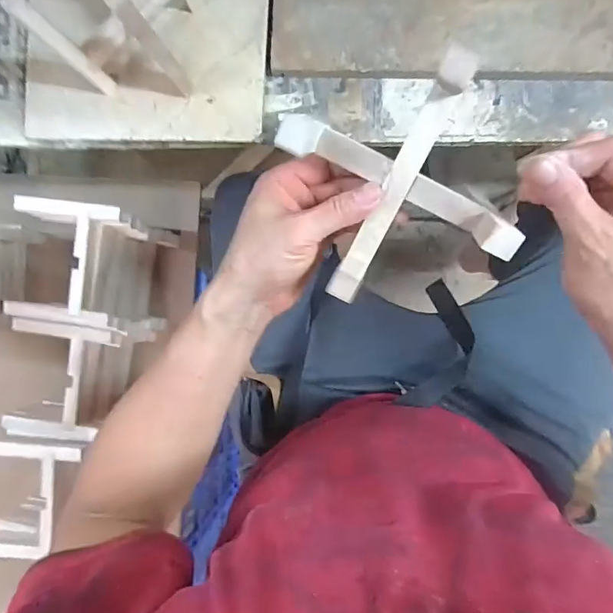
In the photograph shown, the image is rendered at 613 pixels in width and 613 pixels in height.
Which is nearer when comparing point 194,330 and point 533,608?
point 533,608

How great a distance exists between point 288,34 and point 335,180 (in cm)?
27.1

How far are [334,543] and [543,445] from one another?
0.371 m

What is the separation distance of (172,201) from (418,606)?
0.680 metres

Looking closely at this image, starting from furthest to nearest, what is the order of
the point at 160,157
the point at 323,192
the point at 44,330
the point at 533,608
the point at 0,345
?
the point at 160,157, the point at 0,345, the point at 44,330, the point at 323,192, the point at 533,608

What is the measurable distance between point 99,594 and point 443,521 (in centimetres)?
19.9

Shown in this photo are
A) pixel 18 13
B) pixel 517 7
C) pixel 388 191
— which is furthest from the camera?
pixel 517 7

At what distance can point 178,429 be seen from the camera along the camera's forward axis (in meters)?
0.349

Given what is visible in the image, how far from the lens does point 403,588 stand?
19.7cm

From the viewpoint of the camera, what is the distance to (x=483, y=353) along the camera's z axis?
0.517 meters

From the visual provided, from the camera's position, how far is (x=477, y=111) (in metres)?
0.500

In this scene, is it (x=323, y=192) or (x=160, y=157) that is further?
(x=160, y=157)

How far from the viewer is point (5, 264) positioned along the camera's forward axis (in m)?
0.732

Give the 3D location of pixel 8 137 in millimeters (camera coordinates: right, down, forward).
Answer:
(-383, -218, 571)

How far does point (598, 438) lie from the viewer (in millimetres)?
502

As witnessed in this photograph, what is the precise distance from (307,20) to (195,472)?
1.610 feet

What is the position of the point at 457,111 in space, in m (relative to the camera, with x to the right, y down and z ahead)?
(0.171, -0.221, 0.501)

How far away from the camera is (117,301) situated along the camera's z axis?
2.167ft

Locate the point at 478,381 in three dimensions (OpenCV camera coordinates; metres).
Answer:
(0.203, 0.089, 0.516)

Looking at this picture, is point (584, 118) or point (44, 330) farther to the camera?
point (44, 330)

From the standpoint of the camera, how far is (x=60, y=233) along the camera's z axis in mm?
774

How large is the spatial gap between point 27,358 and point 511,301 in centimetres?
76.9

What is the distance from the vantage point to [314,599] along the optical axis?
19.6cm
